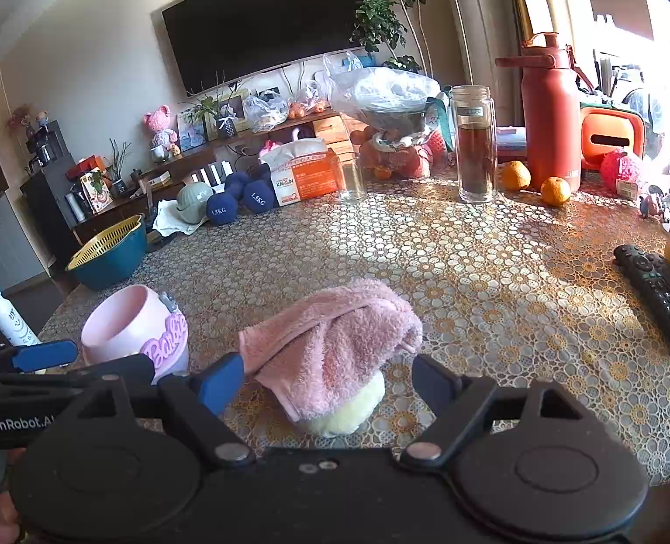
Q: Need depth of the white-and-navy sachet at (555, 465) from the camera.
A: Not in frame.
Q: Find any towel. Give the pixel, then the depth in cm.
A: (330, 337), 21.3 cm
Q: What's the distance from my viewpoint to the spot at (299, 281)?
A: 38.9 cm.
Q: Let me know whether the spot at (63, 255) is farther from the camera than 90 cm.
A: Yes.
